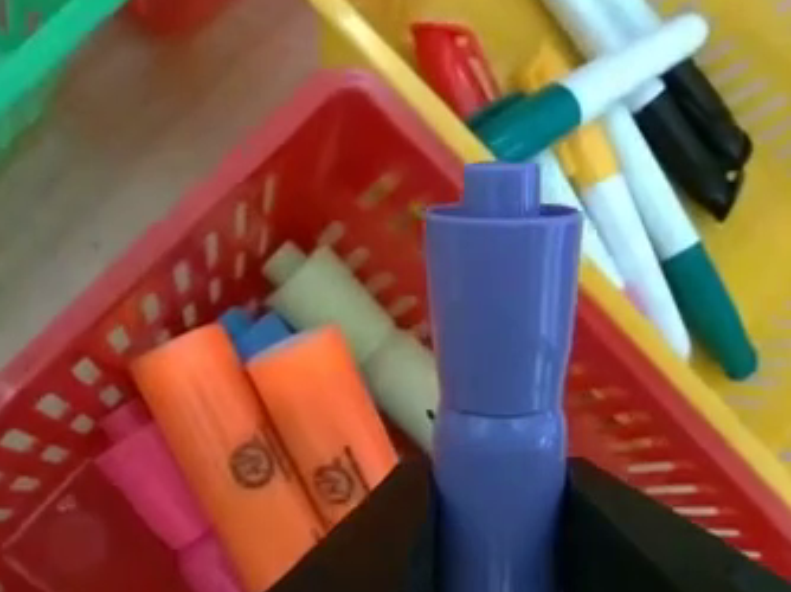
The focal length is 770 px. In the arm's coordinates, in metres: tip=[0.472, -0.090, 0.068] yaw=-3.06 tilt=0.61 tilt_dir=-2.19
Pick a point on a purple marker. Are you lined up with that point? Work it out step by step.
Purple marker: pixel (505, 240)
Going straight down, the gripper lands at: (340, 466)
Gap right in the picture ≈ -0.013 m, after correcting for the viewing angle (in raw pixels, the point is right of the landing spot)
Gap up in the picture ≈ 0.027 m
Picture right, in the arm's axes = (cos(yaw), sin(yaw)) = (cos(-3.06), sin(-3.06)) = (-0.997, -0.082)
Picture up, in the arm's axes = (-sin(yaw), cos(yaw)) = (0.082, -0.997)
Move = gap right * picture right + gap up * picture up = -0.013 * (-0.997, -0.082) + 0.027 * (0.082, -0.997) = (0.015, -0.026) m
Goal = tip + move = (0.472, -0.090) + (0.015, -0.026) = (0.487, -0.116) m
Length of the move = sqrt(0.015^2 + (-0.026)^2) = 0.030 m
Lined up (within 0.02 m)? 0.030 >= 0.02, so no
